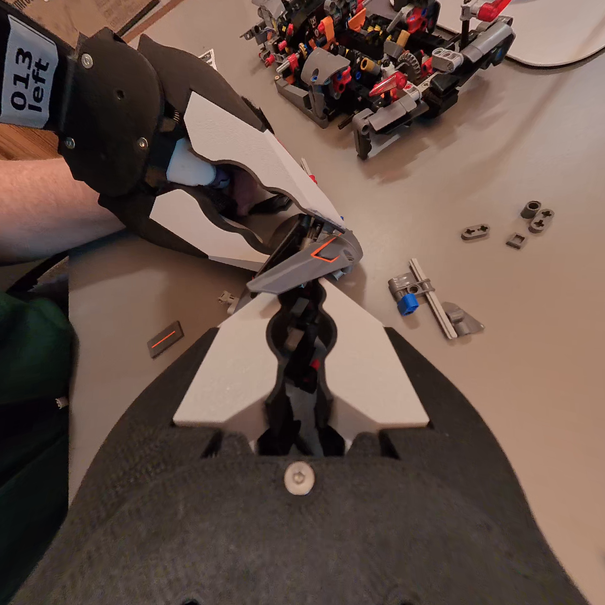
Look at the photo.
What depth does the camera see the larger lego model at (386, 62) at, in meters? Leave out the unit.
0.166
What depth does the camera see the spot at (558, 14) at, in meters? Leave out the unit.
0.198
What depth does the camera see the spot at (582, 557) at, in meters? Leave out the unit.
0.103
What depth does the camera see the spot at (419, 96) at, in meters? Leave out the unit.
0.182
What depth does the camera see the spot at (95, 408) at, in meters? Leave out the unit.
0.209
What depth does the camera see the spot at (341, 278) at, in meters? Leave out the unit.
0.182
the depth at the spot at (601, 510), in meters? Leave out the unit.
0.106
